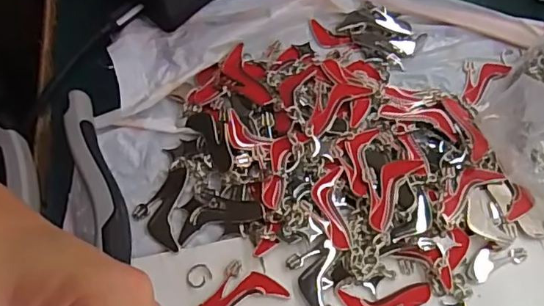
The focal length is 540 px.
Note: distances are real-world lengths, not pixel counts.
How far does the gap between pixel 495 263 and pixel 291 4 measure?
0.638 feet

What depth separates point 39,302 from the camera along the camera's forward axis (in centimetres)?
16.3

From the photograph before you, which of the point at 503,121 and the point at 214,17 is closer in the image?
the point at 503,121

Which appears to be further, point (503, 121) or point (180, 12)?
point (180, 12)

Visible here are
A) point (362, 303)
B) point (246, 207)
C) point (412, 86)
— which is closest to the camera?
point (362, 303)

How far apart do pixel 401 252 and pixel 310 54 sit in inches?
5.28

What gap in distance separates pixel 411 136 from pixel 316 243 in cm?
8.5

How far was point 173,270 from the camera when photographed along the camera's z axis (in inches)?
10.80

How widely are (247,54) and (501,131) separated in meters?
0.16

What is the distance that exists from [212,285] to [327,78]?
13.8cm

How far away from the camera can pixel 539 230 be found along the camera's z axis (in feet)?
0.93

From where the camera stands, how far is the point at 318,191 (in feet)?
0.94

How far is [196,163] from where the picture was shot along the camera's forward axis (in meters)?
0.30

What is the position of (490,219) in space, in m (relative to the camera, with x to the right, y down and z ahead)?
(0.118, 0.035, 0.280)

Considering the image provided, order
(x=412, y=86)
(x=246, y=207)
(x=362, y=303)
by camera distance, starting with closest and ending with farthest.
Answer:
(x=362, y=303)
(x=246, y=207)
(x=412, y=86)

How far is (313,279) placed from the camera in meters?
0.27

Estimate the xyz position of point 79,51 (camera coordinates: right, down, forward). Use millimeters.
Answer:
(-114, -61, 340)

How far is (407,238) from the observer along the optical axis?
27.1 cm

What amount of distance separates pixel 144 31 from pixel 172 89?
0.05 meters

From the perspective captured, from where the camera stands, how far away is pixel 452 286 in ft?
0.86

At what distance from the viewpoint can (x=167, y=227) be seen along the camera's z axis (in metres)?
0.28

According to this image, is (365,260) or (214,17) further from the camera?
(214,17)

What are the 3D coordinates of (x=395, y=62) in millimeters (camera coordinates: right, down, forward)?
(77, -56, 334)
